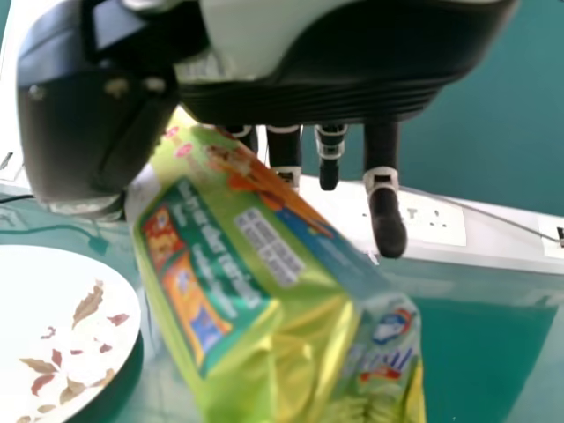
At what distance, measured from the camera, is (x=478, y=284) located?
0.41 metres

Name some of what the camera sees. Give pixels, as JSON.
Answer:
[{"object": "packet", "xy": [224, 273]}]

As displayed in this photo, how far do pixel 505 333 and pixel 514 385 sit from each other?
3.36 inches

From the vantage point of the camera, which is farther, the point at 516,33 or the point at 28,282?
the point at 516,33

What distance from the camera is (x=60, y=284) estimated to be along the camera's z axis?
25.8 cm

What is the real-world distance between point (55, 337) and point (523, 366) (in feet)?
1.24

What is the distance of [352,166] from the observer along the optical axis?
56.6 cm

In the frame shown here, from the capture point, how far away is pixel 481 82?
0.51 metres

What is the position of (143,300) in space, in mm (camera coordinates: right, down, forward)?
(-158, 91, 288)

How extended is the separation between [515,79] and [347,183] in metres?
0.37

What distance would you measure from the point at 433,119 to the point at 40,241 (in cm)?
65.6

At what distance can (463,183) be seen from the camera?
1.816 feet

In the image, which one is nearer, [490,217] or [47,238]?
[47,238]

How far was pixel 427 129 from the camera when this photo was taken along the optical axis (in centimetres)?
54.3

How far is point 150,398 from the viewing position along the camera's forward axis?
17.5 cm

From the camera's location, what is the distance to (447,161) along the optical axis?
55.0 cm

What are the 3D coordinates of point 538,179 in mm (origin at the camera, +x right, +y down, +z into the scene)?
(440, -53, 534)

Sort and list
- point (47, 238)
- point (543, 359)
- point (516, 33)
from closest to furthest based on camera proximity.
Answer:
point (543, 359)
point (47, 238)
point (516, 33)
